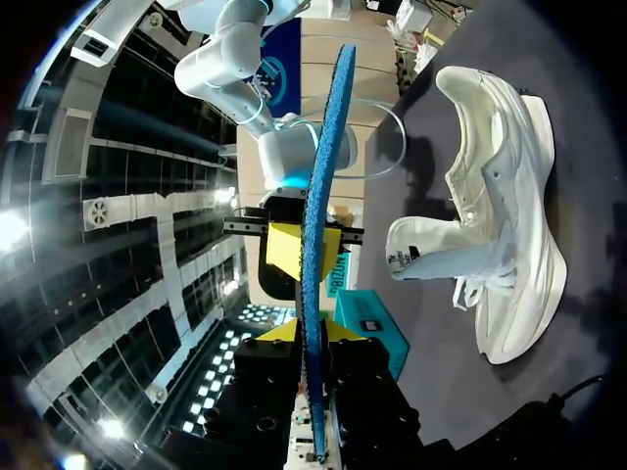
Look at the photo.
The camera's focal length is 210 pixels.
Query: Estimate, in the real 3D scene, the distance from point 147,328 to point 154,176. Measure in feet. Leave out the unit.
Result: 13.0
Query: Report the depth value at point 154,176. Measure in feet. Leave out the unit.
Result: 13.1
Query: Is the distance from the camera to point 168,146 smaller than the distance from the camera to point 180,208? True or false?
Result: true
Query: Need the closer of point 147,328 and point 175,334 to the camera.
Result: point 147,328
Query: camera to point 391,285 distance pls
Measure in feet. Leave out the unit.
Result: 1.9
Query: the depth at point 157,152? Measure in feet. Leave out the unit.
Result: 12.8
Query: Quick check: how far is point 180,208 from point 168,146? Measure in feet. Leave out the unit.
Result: 6.1
